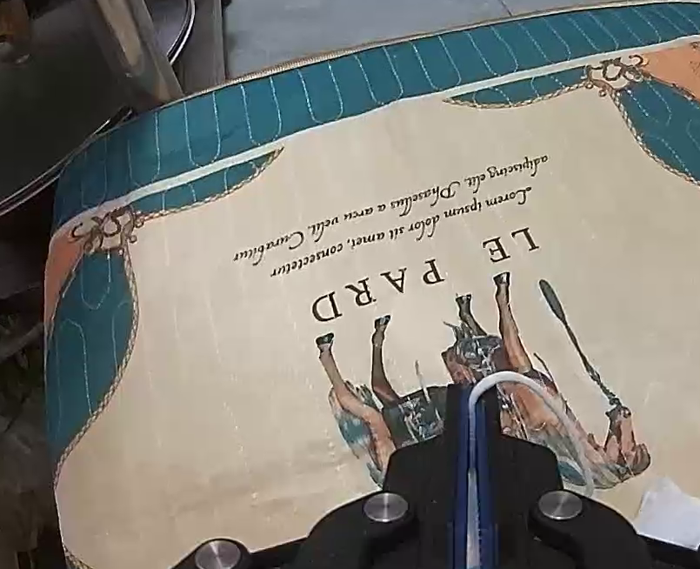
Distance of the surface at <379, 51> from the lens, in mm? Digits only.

318

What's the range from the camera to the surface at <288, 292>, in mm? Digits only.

251

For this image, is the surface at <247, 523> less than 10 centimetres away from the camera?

nope

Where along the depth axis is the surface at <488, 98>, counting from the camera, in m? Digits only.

0.290

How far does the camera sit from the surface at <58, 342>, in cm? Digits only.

25.8

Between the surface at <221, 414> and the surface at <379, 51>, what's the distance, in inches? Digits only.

9.2

